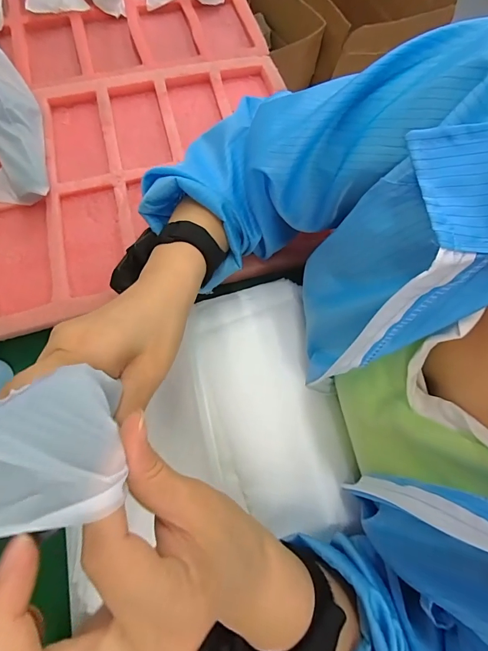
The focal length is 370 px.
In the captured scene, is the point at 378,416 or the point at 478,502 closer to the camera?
the point at 478,502

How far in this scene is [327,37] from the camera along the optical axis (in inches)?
37.48

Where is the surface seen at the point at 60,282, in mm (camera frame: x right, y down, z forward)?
(-206, -54, 403)

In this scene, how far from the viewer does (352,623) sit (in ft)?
0.895

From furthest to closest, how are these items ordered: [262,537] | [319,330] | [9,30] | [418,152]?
1. [9,30]
2. [319,330]
3. [262,537]
4. [418,152]

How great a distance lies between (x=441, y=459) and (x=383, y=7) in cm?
161.0

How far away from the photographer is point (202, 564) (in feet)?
0.583

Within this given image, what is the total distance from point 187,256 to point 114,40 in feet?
1.623

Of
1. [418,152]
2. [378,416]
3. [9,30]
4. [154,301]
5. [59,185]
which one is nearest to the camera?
[418,152]

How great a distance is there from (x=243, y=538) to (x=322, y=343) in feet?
0.546

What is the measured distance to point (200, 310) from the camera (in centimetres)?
40.8

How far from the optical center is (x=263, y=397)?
38.7cm

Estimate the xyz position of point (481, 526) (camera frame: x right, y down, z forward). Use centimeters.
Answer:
(11.5, 9.4, 20.3)

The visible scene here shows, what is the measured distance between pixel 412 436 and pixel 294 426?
0.132m

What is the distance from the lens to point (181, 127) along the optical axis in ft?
1.555

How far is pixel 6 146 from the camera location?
395mm

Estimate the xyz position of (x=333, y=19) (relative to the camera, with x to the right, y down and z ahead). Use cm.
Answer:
(26.0, -89.6, 94.0)

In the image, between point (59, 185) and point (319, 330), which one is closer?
point (319, 330)

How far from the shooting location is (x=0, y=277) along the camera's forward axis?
16.09 inches

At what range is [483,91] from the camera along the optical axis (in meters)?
0.172

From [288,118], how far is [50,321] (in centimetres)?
31.5

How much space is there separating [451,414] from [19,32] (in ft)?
2.389
